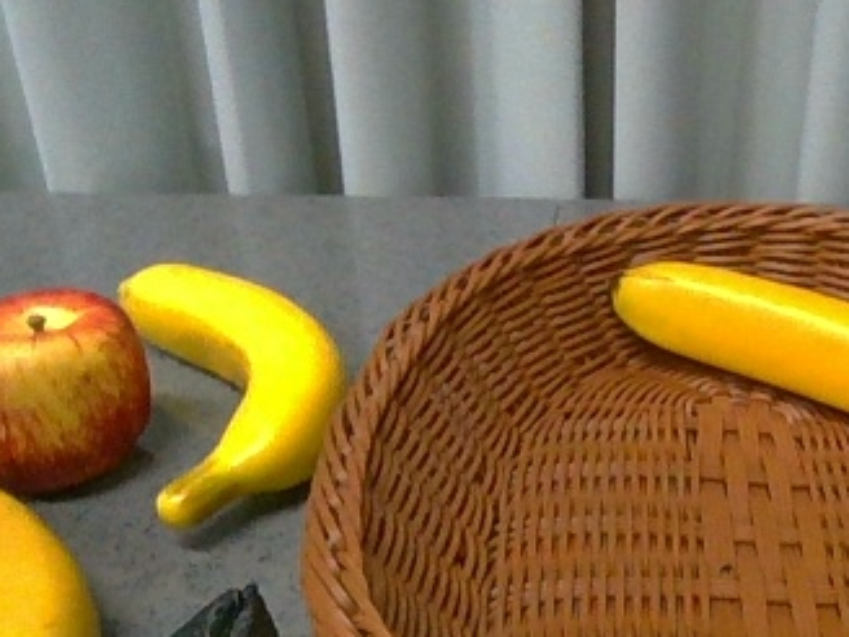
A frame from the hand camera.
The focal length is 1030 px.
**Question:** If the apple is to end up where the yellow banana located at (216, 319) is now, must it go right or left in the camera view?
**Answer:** right

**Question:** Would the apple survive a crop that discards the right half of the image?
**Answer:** yes

